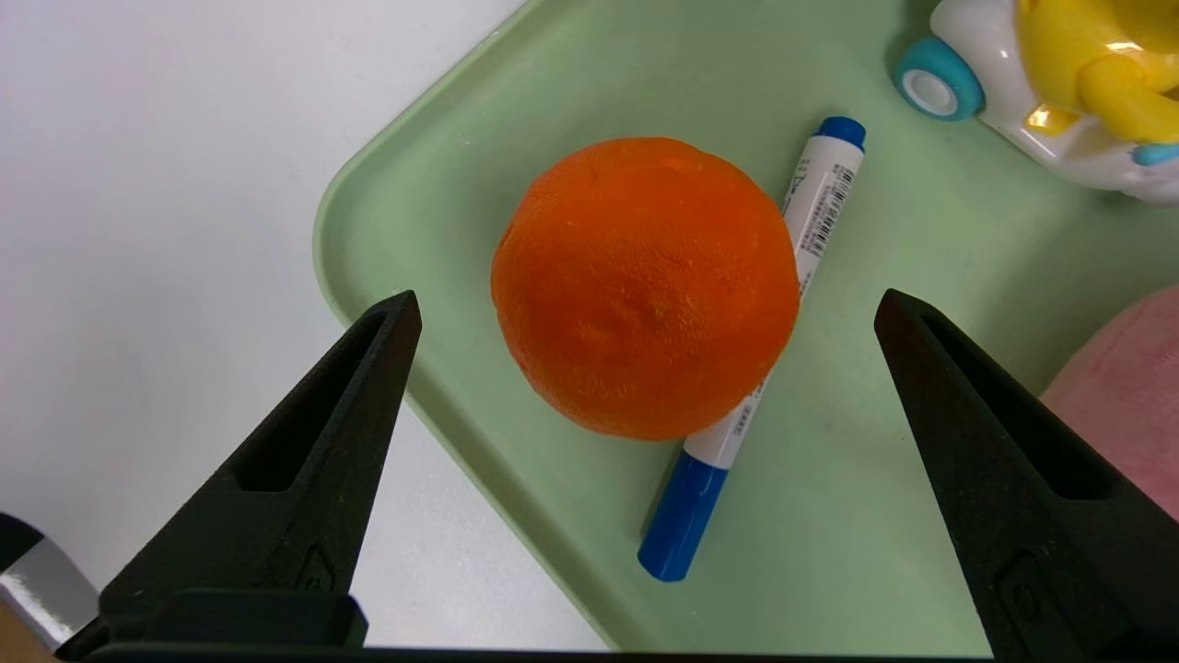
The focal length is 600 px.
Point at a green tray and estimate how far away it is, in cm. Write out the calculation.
Position in the image: (875, 552)
Edges: (537, 560), (920, 113)
Apparent size = √((920 − 537)² + (560 − 113)²) = 589 px
True size ≈ 18.3 cm
Depth = focal length × true size ÷ apparent size = 600 × 18.3 ÷ 589 = 18.6 cm
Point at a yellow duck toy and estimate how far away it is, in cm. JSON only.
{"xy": [1059, 92], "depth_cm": 14.2}
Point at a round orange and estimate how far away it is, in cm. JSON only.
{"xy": [645, 285], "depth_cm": 11.6}
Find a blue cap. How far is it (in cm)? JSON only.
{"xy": [683, 521], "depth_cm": 18.0}
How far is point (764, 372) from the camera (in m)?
0.13
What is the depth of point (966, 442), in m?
0.09
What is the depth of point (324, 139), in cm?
19.5
